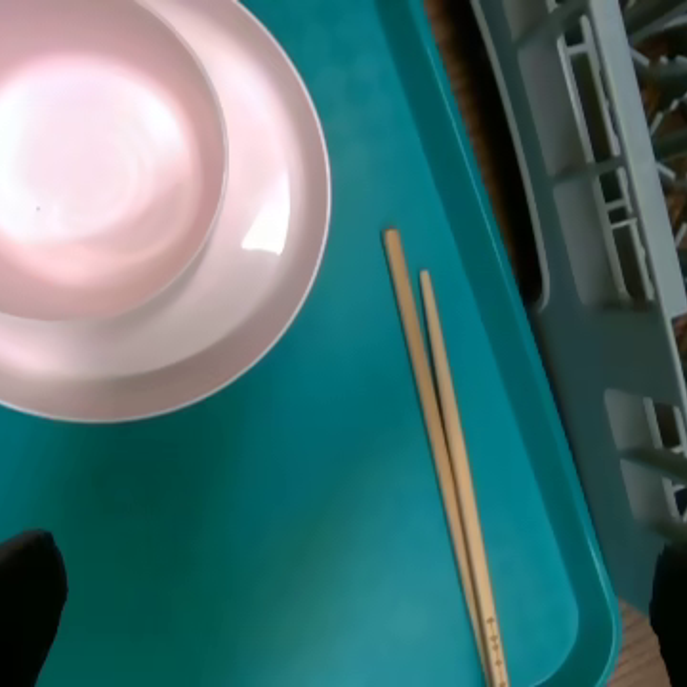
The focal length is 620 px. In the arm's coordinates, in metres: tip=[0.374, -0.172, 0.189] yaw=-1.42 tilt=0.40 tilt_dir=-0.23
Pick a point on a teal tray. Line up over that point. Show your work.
Teal tray: at (241, 514)
Where the gripper would land: (292, 383)
Offset right in the picture ≈ -0.023 m
Offset up in the picture ≈ -0.061 m
Picture right, in the arm's axes = (cos(yaw), sin(yaw)) = (cos(-1.42), sin(-1.42)) = (0.150, -0.989)
Picture up, in the arm's axes = (-sin(yaw), cos(yaw)) = (0.989, 0.150)
Move = offset right × picture right + offset up × picture up = -0.023 × (0.150, -0.989) + (-0.061) × (0.989, 0.150) = (-0.064, 0.014) m
Target = tip + move = (0.374, -0.172) + (-0.064, 0.014) = (0.310, -0.158) m
Length of the move = √((-0.064)² + 0.014²) = 0.066 m
Lined up before the move (within 0.02 m)? 0.066 ≥ 0.02, so no
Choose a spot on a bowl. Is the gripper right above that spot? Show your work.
Bowl: at (46, 140)
Where the gripper would land: (292, 383)
Offset right in the picture ≈ -0.101 m
Offset up in the picture ≈ 0.102 m
Picture right, in the arm's axes = (cos(yaw), sin(yaw)) = (cos(-1.42), sin(-1.42)) = (0.150, -0.989)
Picture up, in the arm's axes = (-sin(yaw), cos(yaw)) = (0.989, 0.150)
Move = offset right × picture right + offset up × picture up = -0.101 × (0.150, -0.989) + 0.102 × (0.989, 0.150) = (0.086, 0.115) m
Target = tip + move = (0.374, -0.172) + (0.086, 0.115) = (0.460, -0.057) m
Length of the move = √(0.086² + 0.115²) = 0.144 m
Lined up (within 0.02 m)? 0.144 ≥ 0.02, so no
